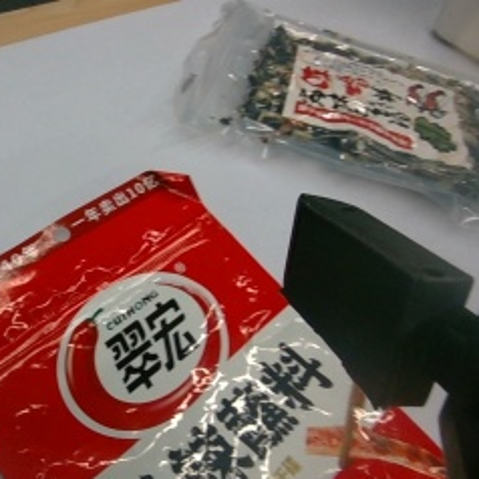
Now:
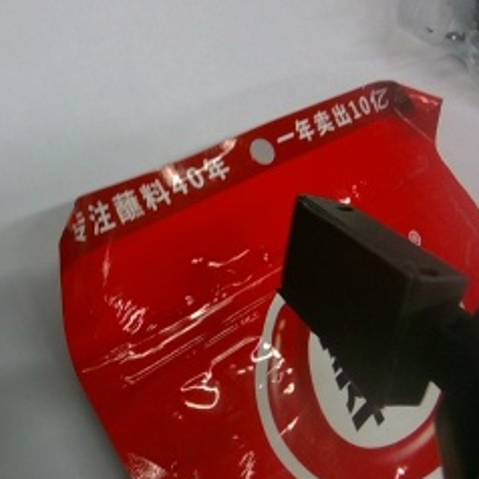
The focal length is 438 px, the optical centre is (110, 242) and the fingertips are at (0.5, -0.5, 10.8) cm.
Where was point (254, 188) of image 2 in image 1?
[57, 257]
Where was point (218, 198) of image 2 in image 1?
[31, 269]
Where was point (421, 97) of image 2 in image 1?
[170, 177]
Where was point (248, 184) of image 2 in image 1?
[53, 256]
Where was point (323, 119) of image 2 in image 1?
[106, 204]
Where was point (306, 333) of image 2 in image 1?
[93, 338]
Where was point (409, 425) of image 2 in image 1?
[172, 385]
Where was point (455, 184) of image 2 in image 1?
[218, 226]
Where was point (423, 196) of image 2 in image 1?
[191, 238]
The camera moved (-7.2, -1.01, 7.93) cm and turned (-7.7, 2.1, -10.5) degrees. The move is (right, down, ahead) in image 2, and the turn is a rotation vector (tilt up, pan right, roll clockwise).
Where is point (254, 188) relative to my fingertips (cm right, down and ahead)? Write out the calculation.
In image 1: (57, 257)
Lens distortion: small
Corrected for the turn = (57, 257) rotated by (7.7, -2.1, 10.5) degrees = (44, 187)
Disparity in x = 44 - 254 = -210 px
Pixels from centre = 44 - 110 = -66 px
Depth = (focal length × move right - pixels from centre × move ahead) / disparity = (438 × (-7.2) - (-66) × 7.93) / (-210) = (-3153.6 - (-523.38)) / (-210) = -2630.22 / (-210) = 12.5 cm
Right of the camera = (x - centre x) × depth / focal length = (254 - 110) × 12.5 / 438 = 4.1 cm
Down from the camera = (y - centre y) × depth / focal length = (188 - 242) × 12.5 / 438 = -1.5 cm
Offset = (right, down, depth) - fingertips = (4.1, -1.5, 12.5) - (0.5, -0.5, 10.8) = (3.6, -1.0, 1.7) cm
If I closed now, would that point be between the fingertips? no
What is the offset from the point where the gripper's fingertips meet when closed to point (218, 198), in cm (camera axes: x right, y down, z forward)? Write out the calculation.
In image 1: (31, 269)
Lens distortion: small
Corrected for the turn = (31, 269) rotated by (7.7, -2.1, 10.5) degrees = (16, 194)
Disparity in x = 16 - 218 = -202 px
Pixels from centre = 16 - 110 = -94 px
Depth = (focal length × move right - pixels from centre × move ahead) / disparity = (438 × (-7.2) - (-94) × 7.93) / (-202) = (-3153.6 - (-745.42)) / (-202) = -2408.18 / (-202) = 11.9 cm
Right of the camera = (x - centre x) × depth / focal length = (218 - 110) × 11.9 / 438 = 2.9 cm
Down from the camera = (y - centre y) × depth / focal length = (198 - 242) × 11.9 / 438 = -1.2 cm
Offset = (right, down, depth) - fingertips = (2.9, -1.2, 11.9) - (0.5, -0.5, 10.8) = (2.4, -0.7, 1.1) cm
If I closed now, would that point be between the fingertips? maybe
